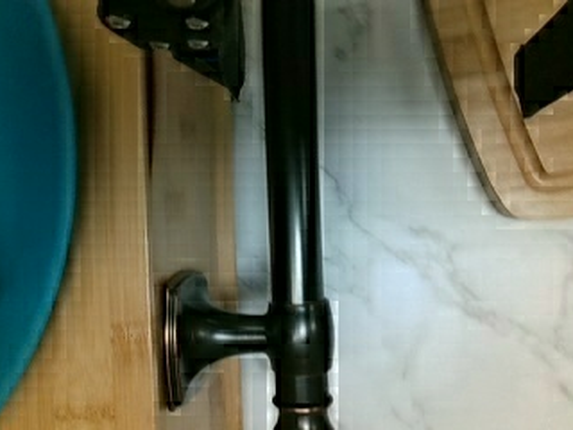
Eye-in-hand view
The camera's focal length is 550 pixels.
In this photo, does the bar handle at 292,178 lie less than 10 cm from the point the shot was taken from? no
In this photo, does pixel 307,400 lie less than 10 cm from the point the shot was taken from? no
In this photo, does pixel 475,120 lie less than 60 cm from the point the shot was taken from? yes
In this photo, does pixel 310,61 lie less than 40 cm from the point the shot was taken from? yes
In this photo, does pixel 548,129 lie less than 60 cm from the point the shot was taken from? yes
